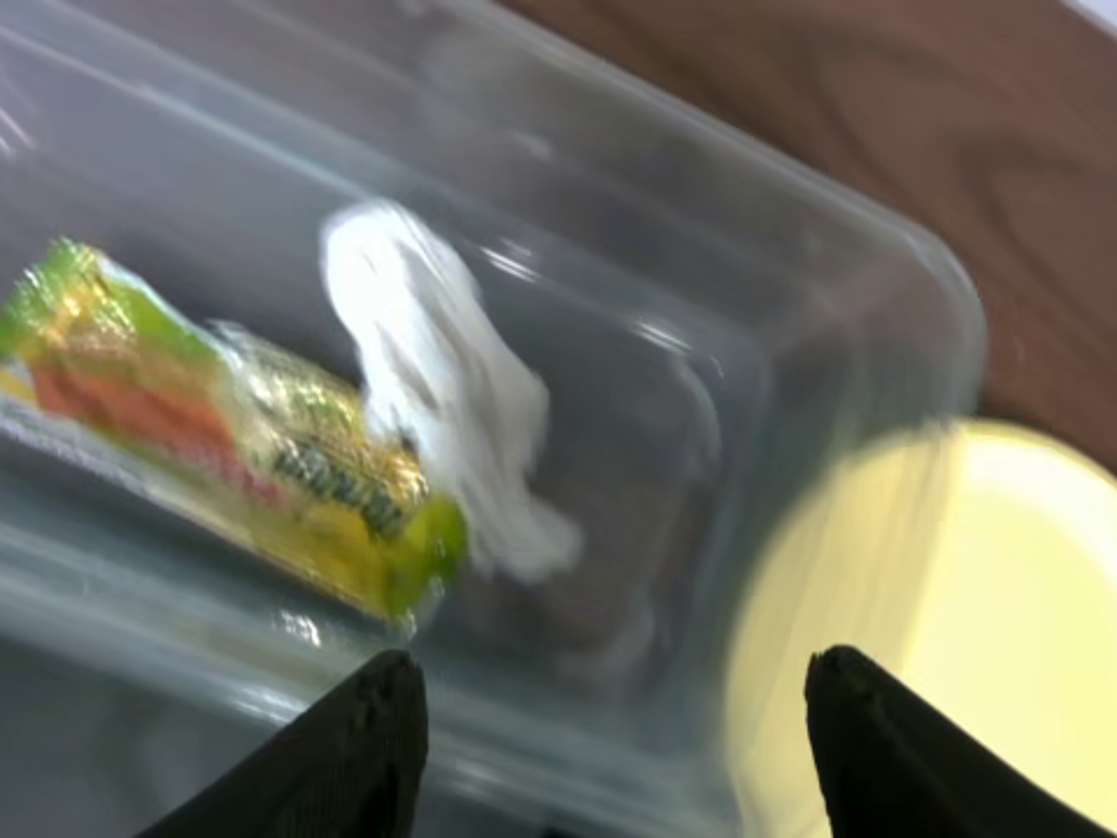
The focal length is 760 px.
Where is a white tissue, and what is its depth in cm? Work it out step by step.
Pixel: (457, 396)
Edges: (333, 220), (562, 567)
Size in the image = √((562 - 333)² + (567 - 220)²) = 416 px
Real size ≈ 11.7 cm
Distance from the camera = focal length × real size / size in the image = 760 × 11.7 / 416 = 21.4 cm
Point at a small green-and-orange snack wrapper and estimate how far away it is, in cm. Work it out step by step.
Pixel: (168, 403)
Edges: (175, 511), (257, 338)
Size in the image = √((257 - 175)² + (511 - 338)²) = 191 px
Real size ≈ 5.0 cm
Distance from the camera = focal length × real size / size in the image = 760 × 5.0 / 191 = 19.9 cm
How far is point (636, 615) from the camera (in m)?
0.23
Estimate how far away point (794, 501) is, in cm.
24.2
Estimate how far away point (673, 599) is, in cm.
23.6
